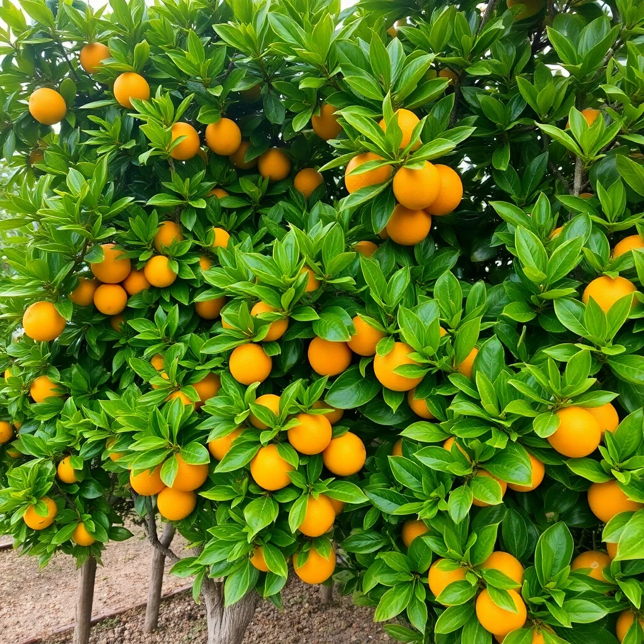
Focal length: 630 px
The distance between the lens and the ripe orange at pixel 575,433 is 896 mm.
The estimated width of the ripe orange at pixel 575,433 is 73 mm.
